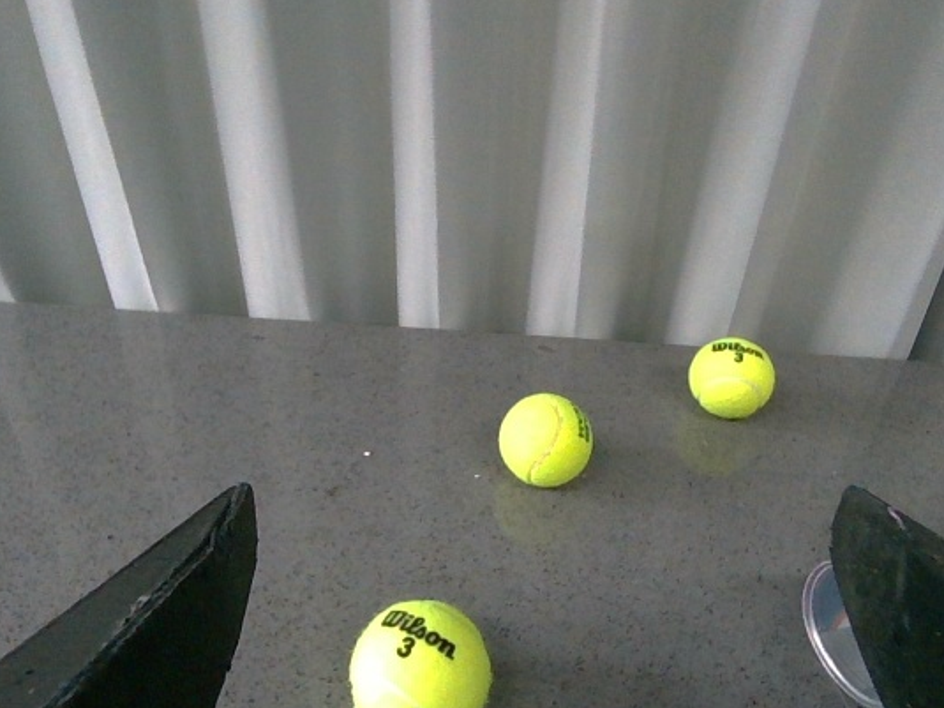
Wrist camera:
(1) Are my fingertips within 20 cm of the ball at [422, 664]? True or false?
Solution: false
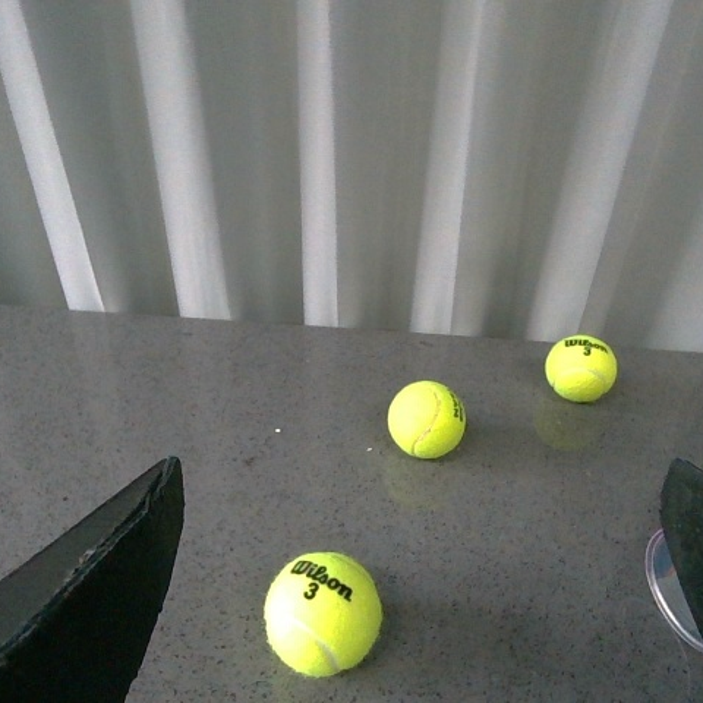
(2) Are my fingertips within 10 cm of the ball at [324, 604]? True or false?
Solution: false
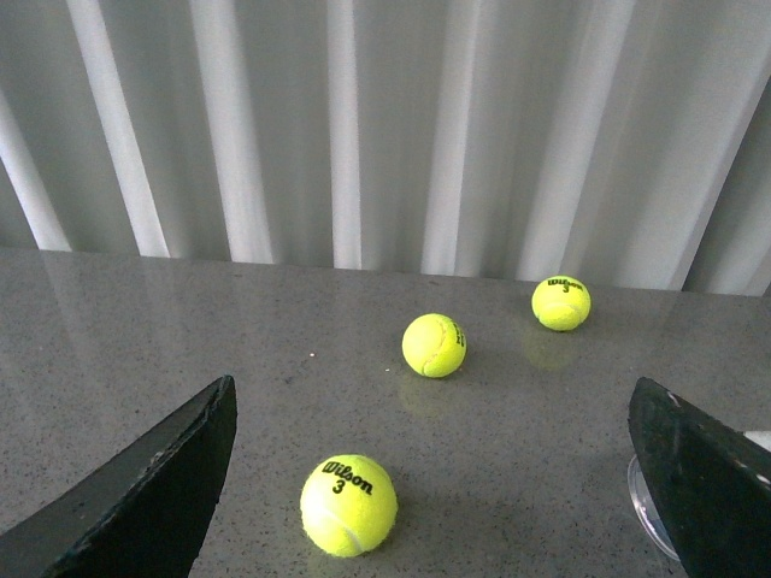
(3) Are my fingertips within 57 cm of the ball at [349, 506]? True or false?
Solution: true
